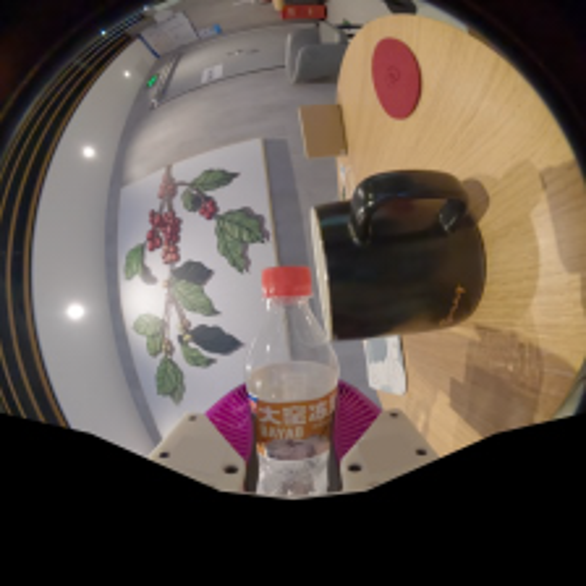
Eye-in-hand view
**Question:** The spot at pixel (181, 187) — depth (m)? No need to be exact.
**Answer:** About 1.3 meters

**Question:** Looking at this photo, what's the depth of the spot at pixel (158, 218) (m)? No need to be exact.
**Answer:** About 1.3 meters

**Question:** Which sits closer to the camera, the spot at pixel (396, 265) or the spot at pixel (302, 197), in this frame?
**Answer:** The spot at pixel (396, 265)

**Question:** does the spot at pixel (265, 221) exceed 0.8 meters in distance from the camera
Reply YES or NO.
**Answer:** YES

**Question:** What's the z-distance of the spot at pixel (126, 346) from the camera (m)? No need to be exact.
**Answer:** About 1.4 meters

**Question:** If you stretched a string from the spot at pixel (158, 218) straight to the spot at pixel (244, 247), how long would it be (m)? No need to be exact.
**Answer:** About 0.7 meters

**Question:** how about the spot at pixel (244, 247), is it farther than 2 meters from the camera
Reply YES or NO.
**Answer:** NO

